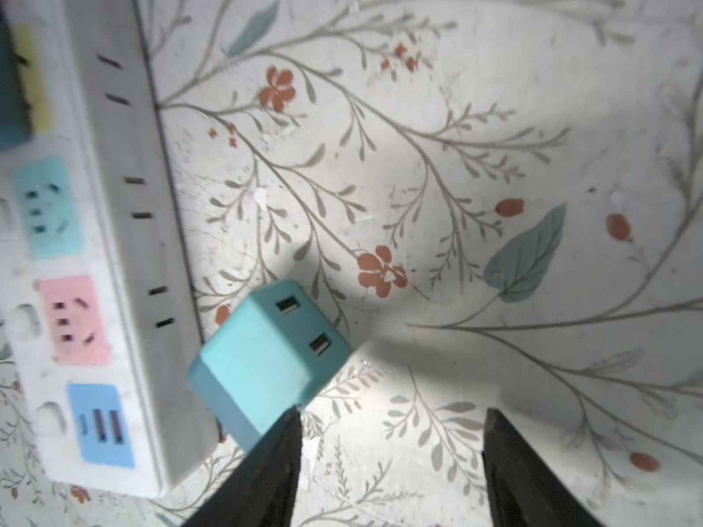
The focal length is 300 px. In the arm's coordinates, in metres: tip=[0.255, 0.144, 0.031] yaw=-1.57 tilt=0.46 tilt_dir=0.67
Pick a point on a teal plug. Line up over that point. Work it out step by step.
Teal plug: at (274, 354)
Where the gripper would land: (405, 389)
Gap right in the image ≈ -0.038 m
Gap up in the image ≈ 0.020 m
Image right, in the arm's axes = (cos(yaw), sin(yaw)) = (cos(-1.57), sin(-1.57)) = (0.001, -1.000)
Image up, in the arm's axes = (-sin(yaw), cos(yaw)) = (1.000, 0.001)
Move = gap right * image right + gap up * image up = -0.038 * (0.001, -1.000) + 0.020 * (1.000, 0.001) = (0.020, 0.038) m
New position = tip + move = (0.255, 0.144) + (0.020, 0.038) = (0.275, 0.182) m
Distance to move = sqrt(0.020^2 + 0.038^2) = 0.043 m
Lined up already (within 0.02 m)? 0.043 >= 0.02, so no
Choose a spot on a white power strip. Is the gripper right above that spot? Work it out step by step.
White power strip: at (87, 264)
Where the gripper would land: (405, 389)
Gap right in the image ≈ -0.115 m
Gap up in the image ≈ 0.045 m
Image right, in the arm's axes = (cos(yaw), sin(yaw)) = (cos(-1.57), sin(-1.57)) = (0.001, -1.000)
Image up, in the arm's axes = (-sin(yaw), cos(yaw)) = (1.000, 0.001)
Move = gap right * image right + gap up * image up = -0.115 * (0.001, -1.000) + 0.045 * (1.000, 0.001) = (0.045, 0.115) m
New position = tip + move = (0.255, 0.144) + (0.045, 0.115) = (0.300, 0.259) m
Distance to move = sqrt(0.045^2 + 0.115^2) = 0.123 m
Lined up (within 0.02 m)? 0.123 >= 0.02, so no
